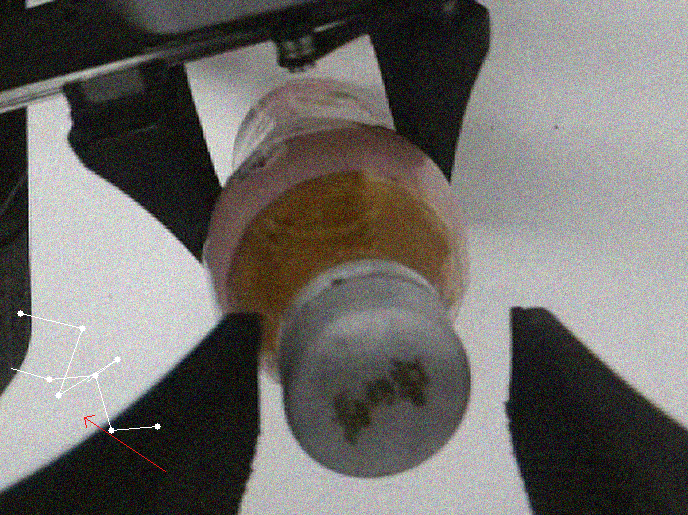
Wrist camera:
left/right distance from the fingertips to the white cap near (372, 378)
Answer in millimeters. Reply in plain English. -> Roughly 3 millimeters left.
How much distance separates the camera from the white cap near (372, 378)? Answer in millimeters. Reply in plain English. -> It's about 103 millimeters away.
